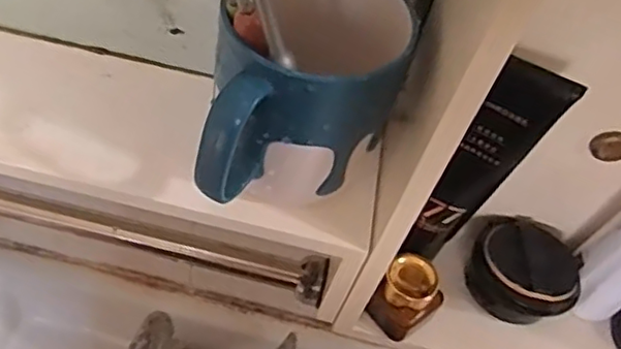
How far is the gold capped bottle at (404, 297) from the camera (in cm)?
37.4
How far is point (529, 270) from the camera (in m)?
0.370
